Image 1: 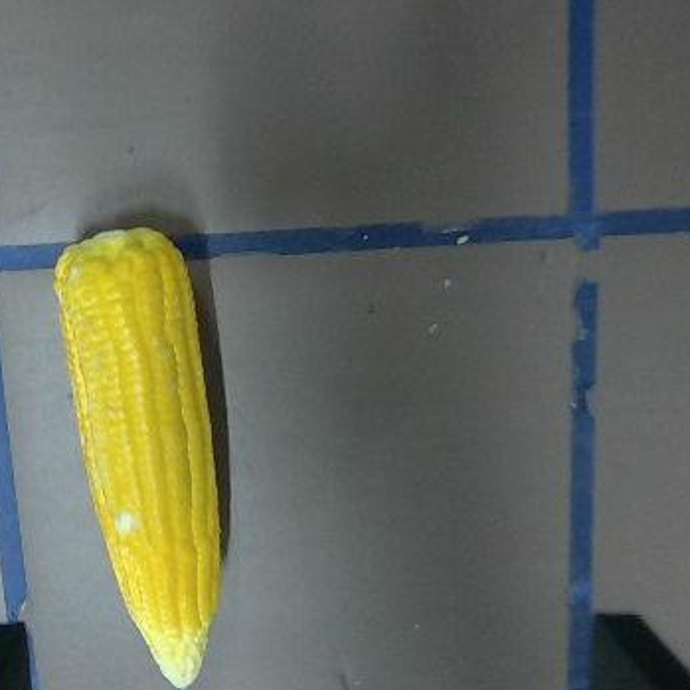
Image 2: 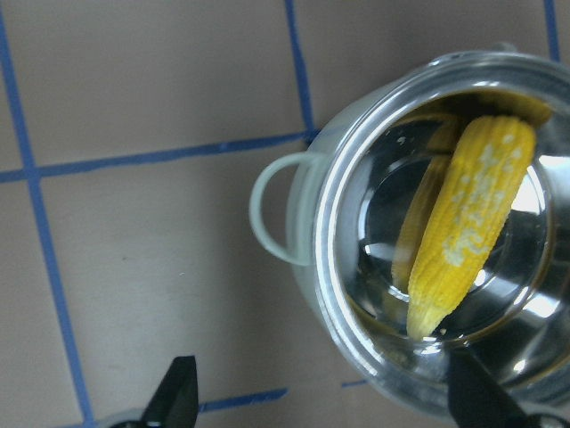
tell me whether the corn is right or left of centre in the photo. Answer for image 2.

right

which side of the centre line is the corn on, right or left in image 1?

left

